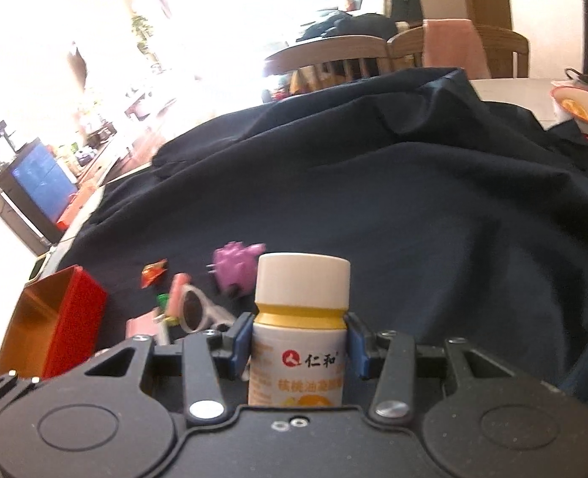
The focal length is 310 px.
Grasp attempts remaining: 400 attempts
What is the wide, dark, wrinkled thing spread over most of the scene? It is a dark blue cloth.
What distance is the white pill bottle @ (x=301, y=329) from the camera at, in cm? 10.9
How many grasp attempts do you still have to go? There are 400 attempts remaining.
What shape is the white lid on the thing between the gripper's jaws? The lid is a short cylinder with a round top.
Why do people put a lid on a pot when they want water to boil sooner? A lid keeps heat and steam in, so the water warms up faster.
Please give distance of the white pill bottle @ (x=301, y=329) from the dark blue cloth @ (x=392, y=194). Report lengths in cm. 24.7
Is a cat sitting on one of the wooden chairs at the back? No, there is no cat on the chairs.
